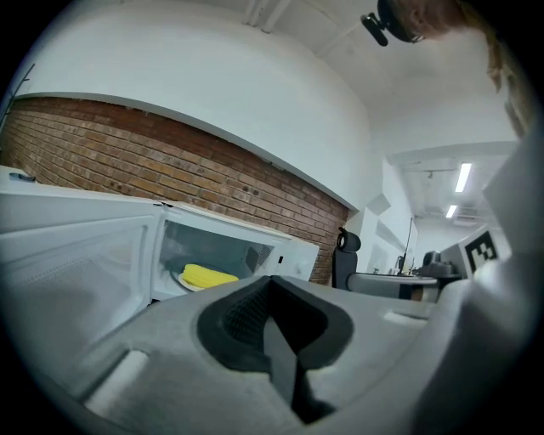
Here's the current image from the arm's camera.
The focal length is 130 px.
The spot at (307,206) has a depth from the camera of 999 millimeters.
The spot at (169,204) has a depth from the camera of 221 millimeters.
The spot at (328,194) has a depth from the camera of 1023 millimeters.
